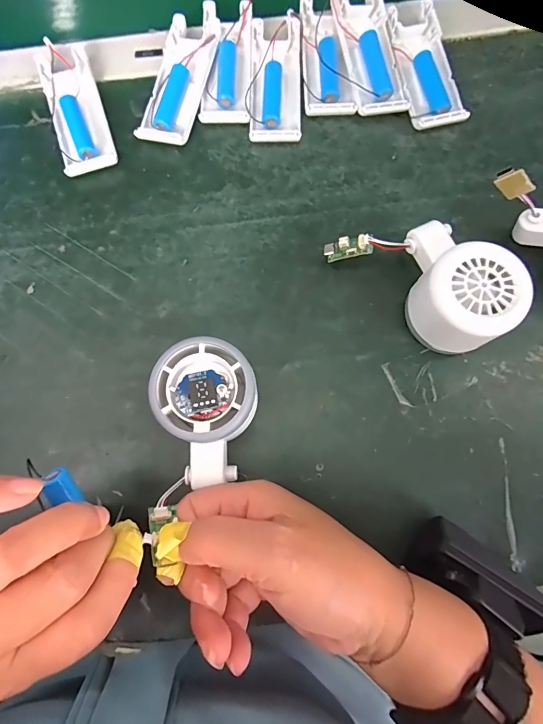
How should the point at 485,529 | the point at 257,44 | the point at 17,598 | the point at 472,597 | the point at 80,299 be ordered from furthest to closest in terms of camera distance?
the point at 257,44 → the point at 80,299 → the point at 485,529 → the point at 472,597 → the point at 17,598

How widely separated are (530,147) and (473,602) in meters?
0.32

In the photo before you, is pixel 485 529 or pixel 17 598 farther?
pixel 485 529

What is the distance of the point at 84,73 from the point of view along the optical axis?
12.05 inches

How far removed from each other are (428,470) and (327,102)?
279 mm

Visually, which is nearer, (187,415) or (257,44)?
(187,415)

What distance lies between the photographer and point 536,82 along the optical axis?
0.32 m

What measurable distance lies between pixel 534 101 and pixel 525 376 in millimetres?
224

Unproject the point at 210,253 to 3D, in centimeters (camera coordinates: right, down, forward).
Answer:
(-4.5, -8.0, 29.4)

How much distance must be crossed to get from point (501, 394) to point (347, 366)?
4.06 inches

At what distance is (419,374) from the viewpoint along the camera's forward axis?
0.28 m

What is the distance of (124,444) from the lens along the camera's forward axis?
268 millimetres

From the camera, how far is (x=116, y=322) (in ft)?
0.93

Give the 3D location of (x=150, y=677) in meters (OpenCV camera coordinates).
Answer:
(-0.074, 0.191, 0.247)

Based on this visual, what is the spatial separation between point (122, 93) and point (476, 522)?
0.41 metres

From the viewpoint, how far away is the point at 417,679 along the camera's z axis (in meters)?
0.18

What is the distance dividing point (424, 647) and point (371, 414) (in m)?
0.13

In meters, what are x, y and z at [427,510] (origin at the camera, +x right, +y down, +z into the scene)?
(0.099, 0.094, 0.258)

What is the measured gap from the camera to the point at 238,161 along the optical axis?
309mm

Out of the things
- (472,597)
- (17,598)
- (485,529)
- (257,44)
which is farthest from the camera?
(257,44)

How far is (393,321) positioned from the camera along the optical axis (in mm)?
284

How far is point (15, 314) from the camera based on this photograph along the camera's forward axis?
28.3cm
